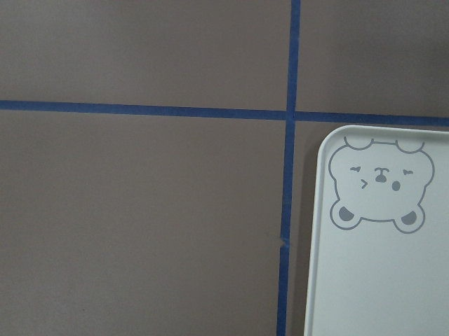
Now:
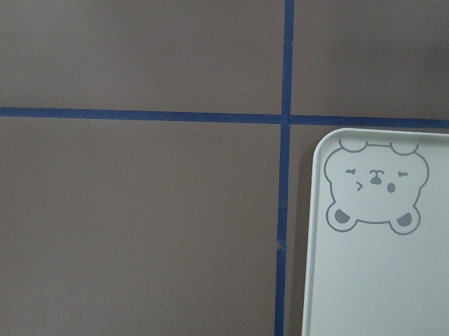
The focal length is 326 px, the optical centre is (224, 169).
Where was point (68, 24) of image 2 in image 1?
[72, 18]
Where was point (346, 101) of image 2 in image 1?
[352, 98]
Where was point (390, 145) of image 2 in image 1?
[395, 143]
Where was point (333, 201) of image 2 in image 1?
[337, 199]
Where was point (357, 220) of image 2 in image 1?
[361, 218]
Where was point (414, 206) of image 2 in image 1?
[419, 204]
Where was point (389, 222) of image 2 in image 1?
[393, 220]
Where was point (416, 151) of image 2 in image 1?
[421, 149]
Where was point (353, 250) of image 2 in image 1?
[357, 248]
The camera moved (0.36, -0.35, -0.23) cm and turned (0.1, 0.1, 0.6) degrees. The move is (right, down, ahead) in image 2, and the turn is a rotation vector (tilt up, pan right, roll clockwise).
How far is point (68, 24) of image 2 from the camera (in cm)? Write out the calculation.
Same point in image 1: (72, 18)
Lens distortion: small
Corrected for the turn = (72, 18) rotated by (-0.1, -0.1, -0.6) degrees = (70, 20)
Parallax in y = 20 − 24 = -4 px, too small to triangulate
Depth ≈ 34.5 cm
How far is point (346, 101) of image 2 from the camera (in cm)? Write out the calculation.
Same point in image 1: (352, 98)
Lens distortion: small
Corrected for the turn = (352, 98) rotated by (-0.1, -0.1, -0.6) degrees = (351, 97)
Parallax in x = 351 − 346 = 5 px, too small to triangulate
Depth ≈ 34.7 cm
